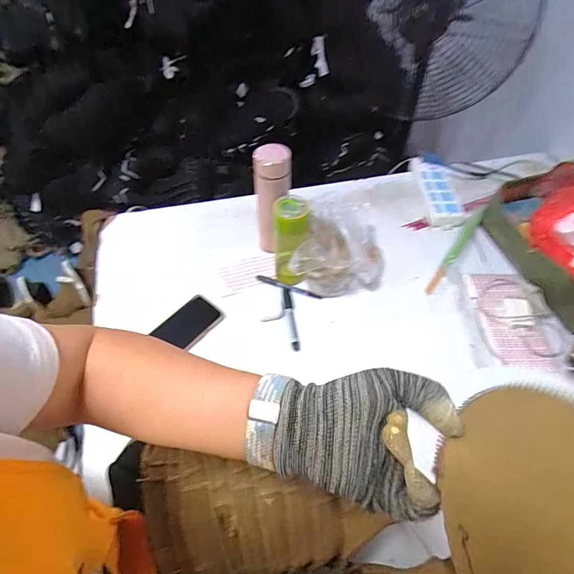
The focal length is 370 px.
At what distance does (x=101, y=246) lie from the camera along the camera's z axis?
0.86 meters

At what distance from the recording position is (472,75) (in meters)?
1.13

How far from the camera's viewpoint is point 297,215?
0.64 meters

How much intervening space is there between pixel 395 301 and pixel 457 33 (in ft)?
2.77

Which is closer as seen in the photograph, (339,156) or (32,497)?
(32,497)

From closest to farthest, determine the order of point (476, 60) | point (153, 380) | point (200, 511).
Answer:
point (153, 380)
point (200, 511)
point (476, 60)

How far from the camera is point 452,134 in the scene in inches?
51.54

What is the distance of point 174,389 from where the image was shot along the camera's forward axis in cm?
29.0

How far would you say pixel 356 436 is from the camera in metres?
0.25

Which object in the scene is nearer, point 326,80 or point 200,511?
point 200,511

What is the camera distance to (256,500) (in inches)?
15.91

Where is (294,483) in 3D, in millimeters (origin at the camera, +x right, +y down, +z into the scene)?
(8, 218, 415)

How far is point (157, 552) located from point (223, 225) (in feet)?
2.15

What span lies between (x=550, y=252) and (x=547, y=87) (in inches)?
28.08

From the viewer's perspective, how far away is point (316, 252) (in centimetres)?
68.6

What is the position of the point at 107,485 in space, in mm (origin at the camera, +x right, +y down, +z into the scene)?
(-257, 284, 537)

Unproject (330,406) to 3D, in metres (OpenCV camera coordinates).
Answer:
(0.030, 0.082, 0.255)

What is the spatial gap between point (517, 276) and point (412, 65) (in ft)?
2.62

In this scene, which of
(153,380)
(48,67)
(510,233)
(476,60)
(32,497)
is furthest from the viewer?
(48,67)

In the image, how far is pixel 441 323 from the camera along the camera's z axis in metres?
0.75

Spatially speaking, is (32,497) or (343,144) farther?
(343,144)

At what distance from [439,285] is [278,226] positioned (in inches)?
14.52

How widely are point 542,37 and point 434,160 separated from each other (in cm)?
40.4
